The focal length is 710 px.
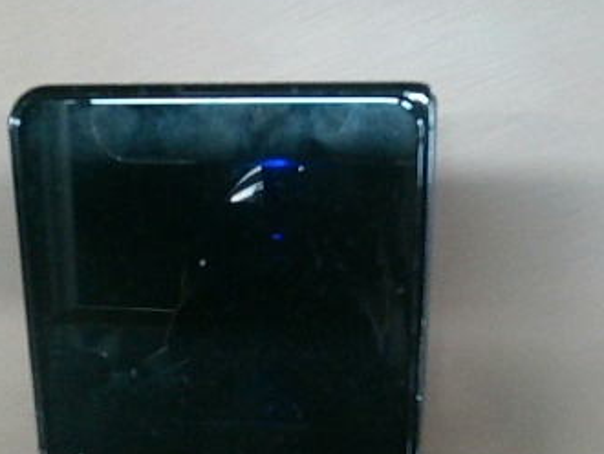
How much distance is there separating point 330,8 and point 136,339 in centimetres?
7.9

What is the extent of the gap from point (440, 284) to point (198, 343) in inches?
2.36

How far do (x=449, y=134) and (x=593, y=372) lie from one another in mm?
61

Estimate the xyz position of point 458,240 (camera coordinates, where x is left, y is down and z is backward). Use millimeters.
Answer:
(-33, 3, -153)

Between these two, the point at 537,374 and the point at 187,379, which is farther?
the point at 537,374

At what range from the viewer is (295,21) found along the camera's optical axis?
0.493 ft

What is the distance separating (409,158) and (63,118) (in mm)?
55

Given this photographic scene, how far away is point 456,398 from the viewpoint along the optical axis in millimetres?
156

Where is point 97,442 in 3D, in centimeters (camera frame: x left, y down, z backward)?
(3.6, 3.8, -12.1)

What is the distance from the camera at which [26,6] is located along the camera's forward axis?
0.15 m

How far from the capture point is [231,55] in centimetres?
15.2

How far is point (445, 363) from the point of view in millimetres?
155

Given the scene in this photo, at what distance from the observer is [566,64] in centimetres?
14.8

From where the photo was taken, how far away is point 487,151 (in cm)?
15.1

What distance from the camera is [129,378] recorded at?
0.12 metres

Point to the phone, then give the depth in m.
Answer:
(229, 323), 0.117 m

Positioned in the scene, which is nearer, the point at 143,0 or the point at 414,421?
the point at 414,421

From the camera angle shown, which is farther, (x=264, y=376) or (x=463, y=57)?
(x=463, y=57)
